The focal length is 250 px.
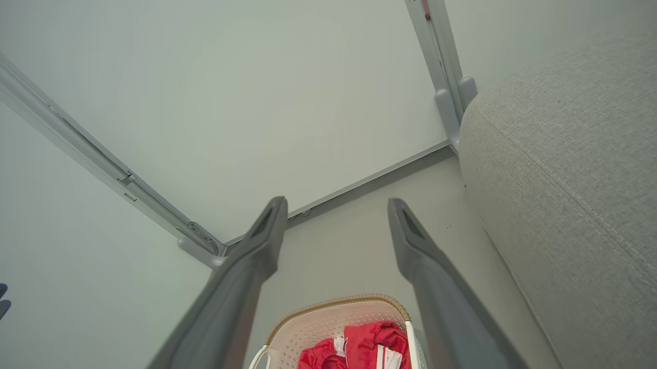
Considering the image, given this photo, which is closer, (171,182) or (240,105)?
(240,105)

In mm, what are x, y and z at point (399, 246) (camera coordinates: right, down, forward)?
(26, 22, 90)

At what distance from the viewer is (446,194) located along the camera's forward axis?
0.718 meters

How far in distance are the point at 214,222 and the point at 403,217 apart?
1.001m

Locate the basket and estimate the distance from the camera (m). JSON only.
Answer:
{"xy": [317, 317], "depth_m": 0.503}

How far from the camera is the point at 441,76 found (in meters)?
0.670

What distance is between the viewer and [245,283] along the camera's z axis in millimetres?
72

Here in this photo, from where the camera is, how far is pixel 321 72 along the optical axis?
66.1 centimetres

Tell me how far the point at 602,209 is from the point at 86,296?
0.917 m

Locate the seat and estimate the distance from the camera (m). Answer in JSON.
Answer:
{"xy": [564, 169], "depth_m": 0.233}

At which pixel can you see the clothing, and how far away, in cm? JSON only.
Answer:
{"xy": [359, 343], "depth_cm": 43.1}

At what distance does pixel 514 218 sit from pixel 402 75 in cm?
49.9

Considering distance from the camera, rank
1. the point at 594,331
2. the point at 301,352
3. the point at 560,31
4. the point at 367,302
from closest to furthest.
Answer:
the point at 594,331, the point at 367,302, the point at 301,352, the point at 560,31

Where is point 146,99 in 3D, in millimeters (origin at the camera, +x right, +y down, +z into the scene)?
(-513, -241, 698)

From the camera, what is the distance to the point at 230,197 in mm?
898

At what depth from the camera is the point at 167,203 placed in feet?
2.979

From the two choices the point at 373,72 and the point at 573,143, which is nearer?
the point at 573,143

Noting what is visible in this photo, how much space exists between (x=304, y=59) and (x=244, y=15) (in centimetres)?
16.9

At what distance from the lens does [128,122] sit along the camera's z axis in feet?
2.416

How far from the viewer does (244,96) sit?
697mm
